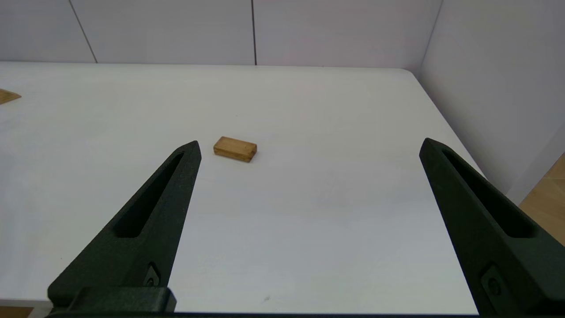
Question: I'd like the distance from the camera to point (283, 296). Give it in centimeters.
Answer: approximately 25.6 cm

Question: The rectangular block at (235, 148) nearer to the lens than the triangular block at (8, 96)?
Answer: yes

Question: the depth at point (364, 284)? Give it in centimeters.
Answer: approximately 26.4 cm

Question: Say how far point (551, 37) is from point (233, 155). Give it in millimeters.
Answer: approximately 406 mm

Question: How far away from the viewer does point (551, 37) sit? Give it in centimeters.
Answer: approximately 32.6 cm

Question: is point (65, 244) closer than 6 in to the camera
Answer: no

